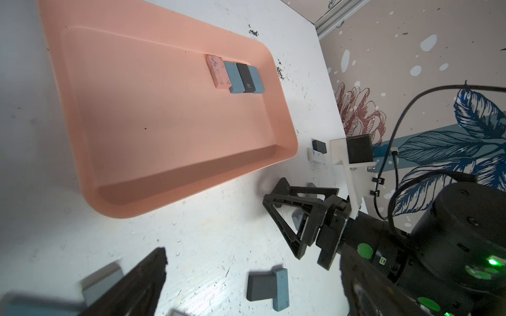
Between the salmon-pink storage box near column 166, row 136 and the pink speckled eraser near column 215, row 62, which sits closer to the tool tip? Answer: salmon-pink storage box
Where is the black eraser near column 243, row 68 relative to my fingertips, in my own frame? Measure in cm. Answer: 1.4 to the left, 7.4 up and 26.2 forward
